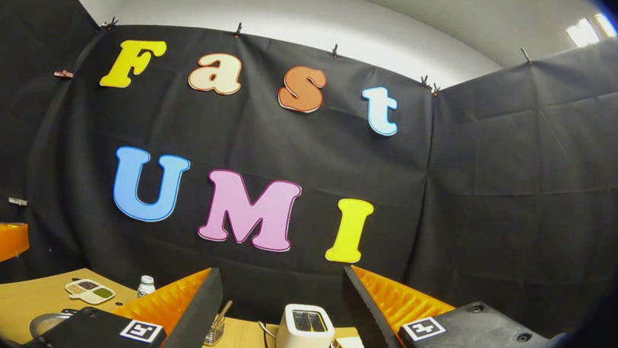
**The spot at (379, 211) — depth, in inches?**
It's about 42.0 in away.

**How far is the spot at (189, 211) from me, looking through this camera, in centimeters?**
That's 88.6 cm.

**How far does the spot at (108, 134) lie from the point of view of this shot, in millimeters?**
Close to 780 mm.

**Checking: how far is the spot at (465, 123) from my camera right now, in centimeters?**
Looks like 108.4 cm.

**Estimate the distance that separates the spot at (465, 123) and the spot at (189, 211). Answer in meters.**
They're about 1.394 m apart.

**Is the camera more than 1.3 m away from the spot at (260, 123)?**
no

